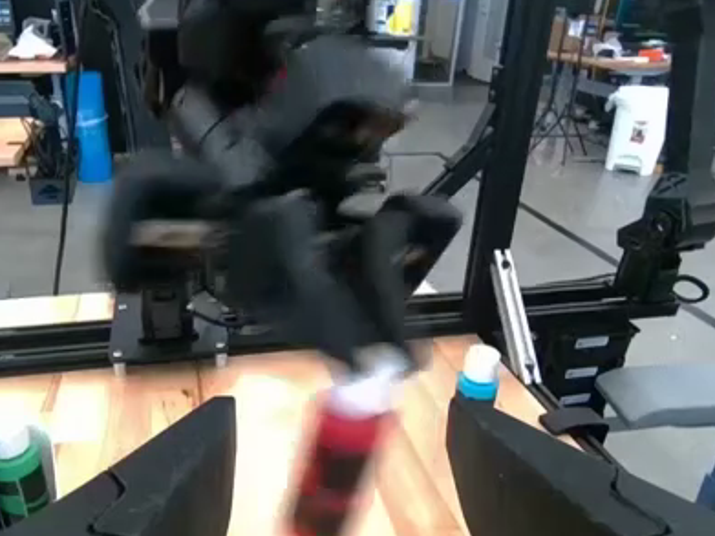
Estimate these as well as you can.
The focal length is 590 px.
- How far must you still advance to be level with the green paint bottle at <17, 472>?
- Approx. 22.8 cm.
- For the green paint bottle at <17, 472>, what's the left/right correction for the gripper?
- My estimate is 18.8 cm to the left.
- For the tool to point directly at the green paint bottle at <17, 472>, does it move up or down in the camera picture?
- Needs to go down.
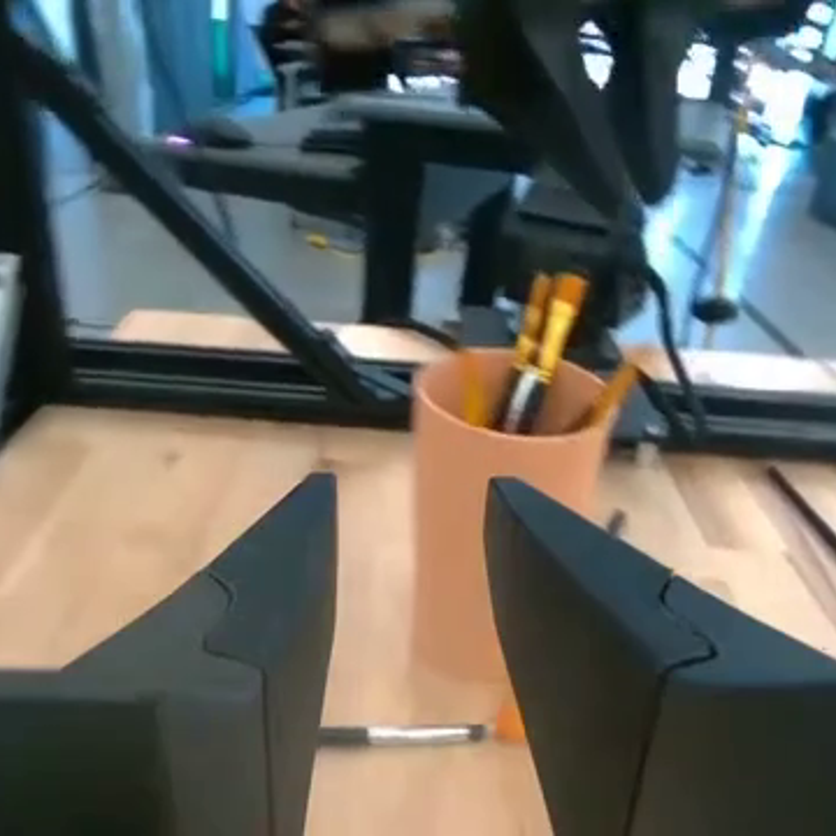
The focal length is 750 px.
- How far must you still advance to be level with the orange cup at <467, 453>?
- Approx. 15.6 cm.
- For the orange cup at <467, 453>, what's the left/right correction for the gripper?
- My estimate is 3.1 cm to the right.
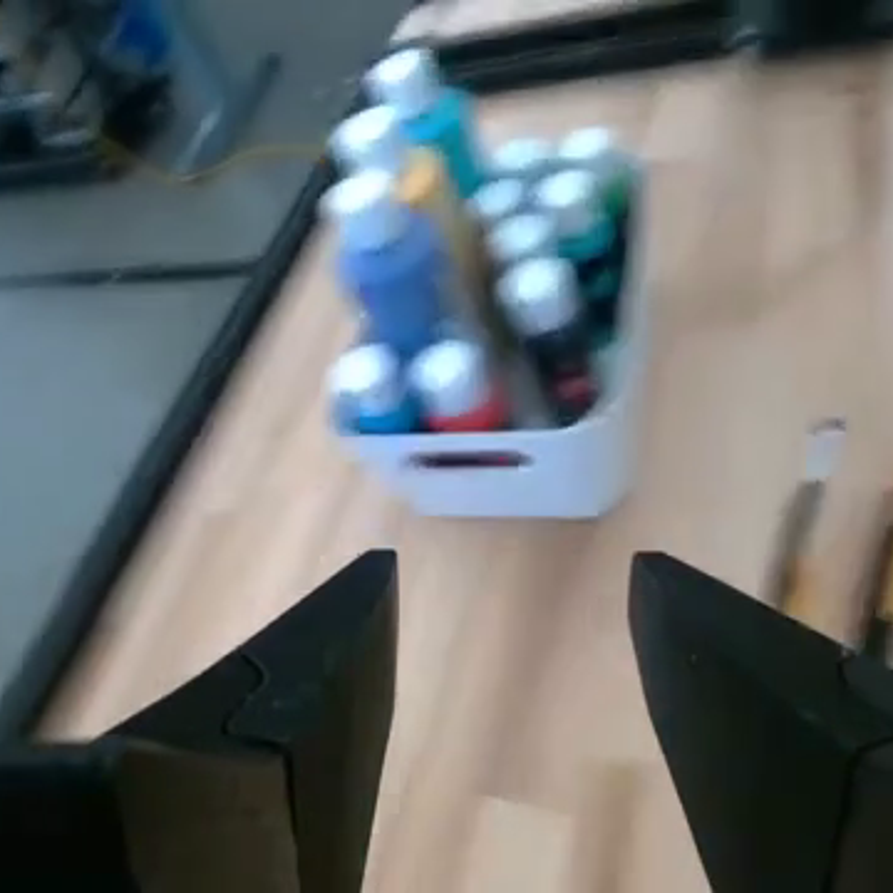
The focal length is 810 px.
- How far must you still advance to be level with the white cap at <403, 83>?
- Approx. 32.3 cm.
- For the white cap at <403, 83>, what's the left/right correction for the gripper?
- My estimate is 3.2 cm to the left.
